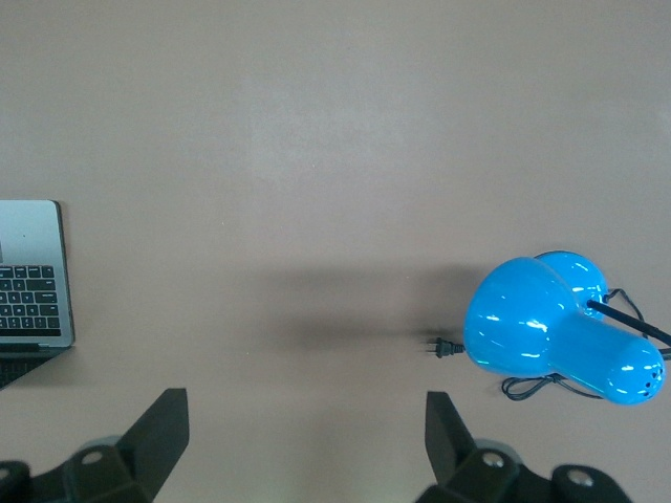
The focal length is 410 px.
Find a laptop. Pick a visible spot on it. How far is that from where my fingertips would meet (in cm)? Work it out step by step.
Where the fingertips would meet: pixel (311, 400), depth ≈ 16.4 cm
Laptop: pixel (36, 313), depth ≈ 57.0 cm
Forward = object depth - fingertip depth = 57.0 - 16.4 = 40.6 cm
Right of the fingertips ≈ -41.8 cm
Down from the fingertips ≈ 2.7 cm
Straight-line distance = √(forward² + right² + down²) = √(40.6² + (-41.8)² + 2.7²) = 58.3 cm
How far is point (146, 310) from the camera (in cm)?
57.9
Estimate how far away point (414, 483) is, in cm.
62.1
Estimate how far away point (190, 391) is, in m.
0.598
